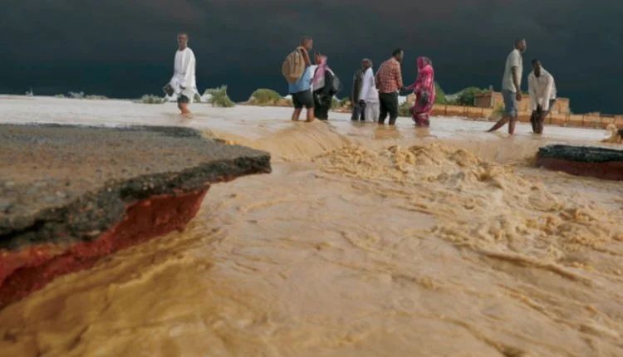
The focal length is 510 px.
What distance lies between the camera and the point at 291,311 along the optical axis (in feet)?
6.11

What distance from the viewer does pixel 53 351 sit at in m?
1.55

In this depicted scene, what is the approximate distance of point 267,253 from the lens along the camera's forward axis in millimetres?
2482

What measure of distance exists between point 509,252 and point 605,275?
44cm

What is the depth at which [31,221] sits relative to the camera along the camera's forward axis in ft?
4.65

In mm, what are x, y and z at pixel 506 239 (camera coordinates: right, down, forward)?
(1127, 353, 2957)

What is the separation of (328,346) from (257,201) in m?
2.06

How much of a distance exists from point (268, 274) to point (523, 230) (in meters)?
1.81

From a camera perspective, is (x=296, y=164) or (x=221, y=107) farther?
(x=221, y=107)

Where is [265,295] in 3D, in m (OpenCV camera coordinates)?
(-0.18, 0.45, 1.99)

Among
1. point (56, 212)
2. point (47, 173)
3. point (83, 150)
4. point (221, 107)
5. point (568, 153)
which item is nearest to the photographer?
point (56, 212)

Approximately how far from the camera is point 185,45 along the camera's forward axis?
930 cm

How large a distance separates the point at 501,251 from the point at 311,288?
1177mm

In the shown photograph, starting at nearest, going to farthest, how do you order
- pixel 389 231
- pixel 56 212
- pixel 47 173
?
1. pixel 56 212
2. pixel 47 173
3. pixel 389 231

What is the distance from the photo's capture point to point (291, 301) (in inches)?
76.5

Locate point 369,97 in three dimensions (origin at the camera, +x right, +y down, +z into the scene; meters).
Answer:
(1.31, -1.84, 11.59)

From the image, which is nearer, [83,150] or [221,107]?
[83,150]

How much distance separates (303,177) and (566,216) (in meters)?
2.25

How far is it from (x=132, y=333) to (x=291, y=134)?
18.7 ft

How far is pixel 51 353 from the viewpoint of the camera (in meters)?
1.54

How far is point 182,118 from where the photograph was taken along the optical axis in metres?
8.95

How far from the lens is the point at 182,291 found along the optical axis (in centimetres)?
198
